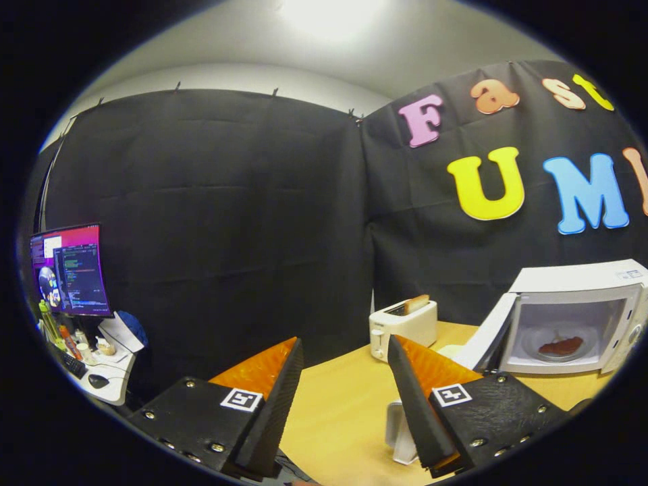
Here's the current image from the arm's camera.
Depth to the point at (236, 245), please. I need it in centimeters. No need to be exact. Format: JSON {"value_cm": 77}
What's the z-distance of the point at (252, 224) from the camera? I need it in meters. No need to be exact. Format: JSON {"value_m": 0.81}
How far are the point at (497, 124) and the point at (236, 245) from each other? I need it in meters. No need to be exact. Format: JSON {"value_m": 1.15}
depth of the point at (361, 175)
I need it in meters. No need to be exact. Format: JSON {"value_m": 1.10}
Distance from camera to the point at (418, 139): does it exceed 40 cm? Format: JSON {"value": true}
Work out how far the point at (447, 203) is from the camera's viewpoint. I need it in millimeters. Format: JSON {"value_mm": 776}
